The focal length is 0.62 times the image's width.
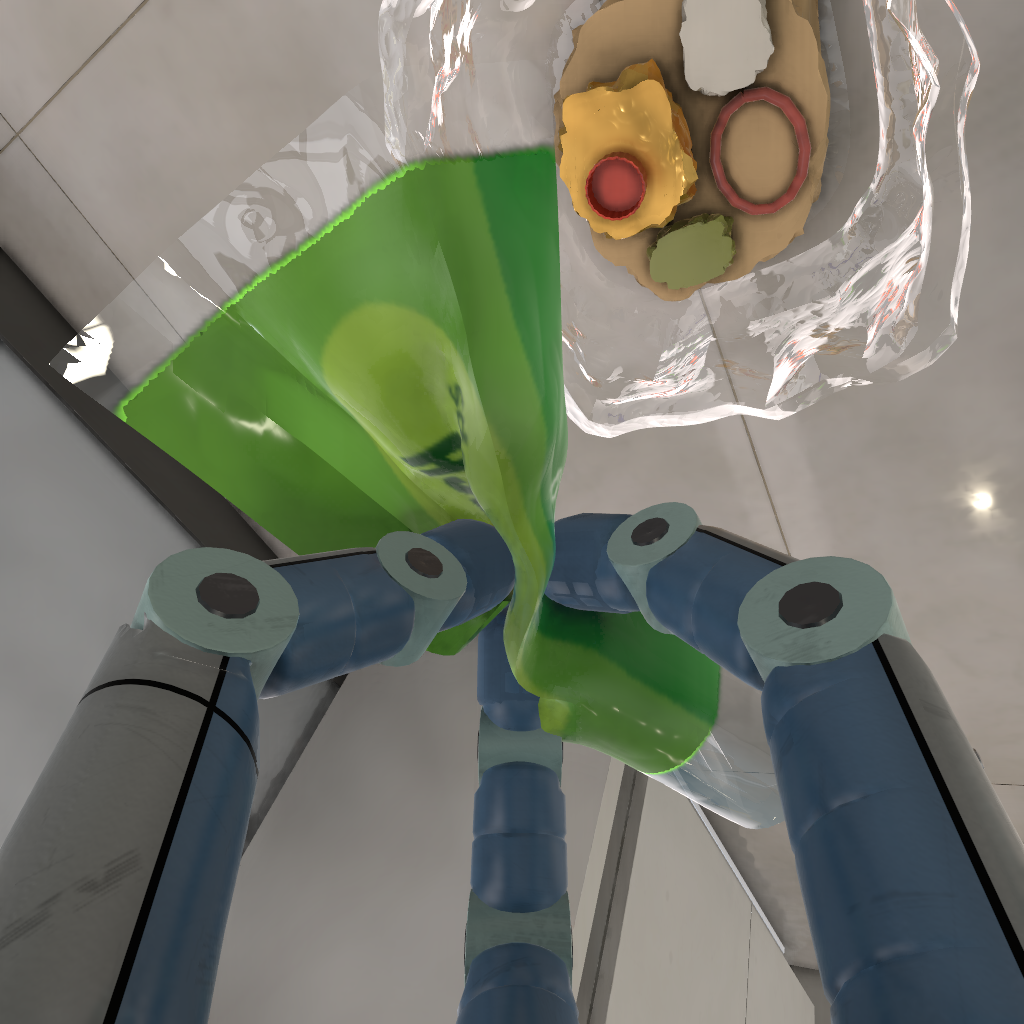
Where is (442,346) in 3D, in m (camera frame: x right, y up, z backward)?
(-0.011, 0.025, -0.101)

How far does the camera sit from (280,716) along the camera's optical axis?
1.04m

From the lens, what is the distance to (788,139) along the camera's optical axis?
1.373 feet

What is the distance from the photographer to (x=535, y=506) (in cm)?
10.5

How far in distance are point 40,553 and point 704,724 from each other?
2.967 feet

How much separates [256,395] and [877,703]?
103mm

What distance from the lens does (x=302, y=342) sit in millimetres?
111

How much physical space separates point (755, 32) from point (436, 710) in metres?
0.84

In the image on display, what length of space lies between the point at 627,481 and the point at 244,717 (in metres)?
0.69

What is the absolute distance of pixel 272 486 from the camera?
12.0 cm

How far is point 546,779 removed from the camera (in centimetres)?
12.4

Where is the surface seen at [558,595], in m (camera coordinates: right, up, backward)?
(0.009, -0.016, -0.123)

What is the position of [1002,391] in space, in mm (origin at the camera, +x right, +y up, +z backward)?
(414, 102, -552)

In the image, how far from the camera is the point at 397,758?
2.980 ft

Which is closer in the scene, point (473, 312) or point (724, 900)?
point (473, 312)

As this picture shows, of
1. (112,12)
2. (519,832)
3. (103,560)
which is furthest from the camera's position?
(103,560)

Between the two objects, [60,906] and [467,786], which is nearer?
[60,906]

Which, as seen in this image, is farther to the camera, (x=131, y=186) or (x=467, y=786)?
(x=467, y=786)

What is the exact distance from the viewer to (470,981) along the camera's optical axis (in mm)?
104

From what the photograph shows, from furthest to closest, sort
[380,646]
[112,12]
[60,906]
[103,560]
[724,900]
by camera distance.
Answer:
[724,900] > [103,560] > [112,12] > [380,646] > [60,906]

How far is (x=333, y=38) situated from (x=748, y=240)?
1.224 ft

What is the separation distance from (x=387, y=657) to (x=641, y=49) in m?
0.45

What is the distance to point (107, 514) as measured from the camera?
2.841 ft
